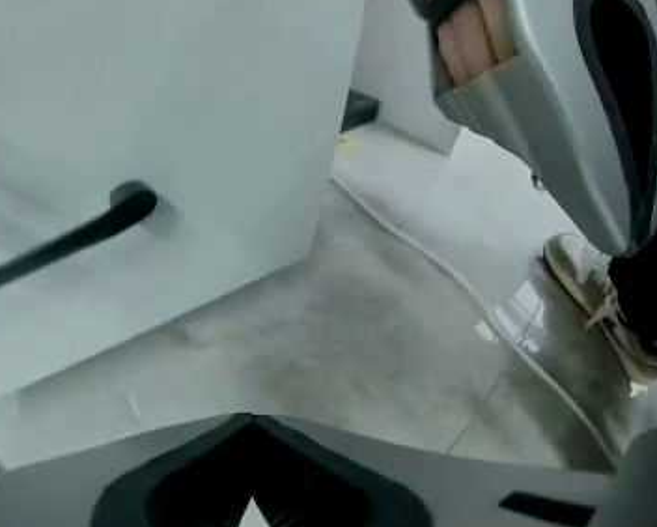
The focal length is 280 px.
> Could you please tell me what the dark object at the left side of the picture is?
It is a dark handle on a pale door or panel.
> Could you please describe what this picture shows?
A pale door or panel with a dark handle stands over a shiny grey floor crossed by a white cable, with a person's shoe and a grey device held by a hand on the right and part of a grey and black device along the bottom.
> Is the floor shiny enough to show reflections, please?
Yes, it is.
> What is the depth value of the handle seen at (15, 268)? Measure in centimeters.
4.5 cm
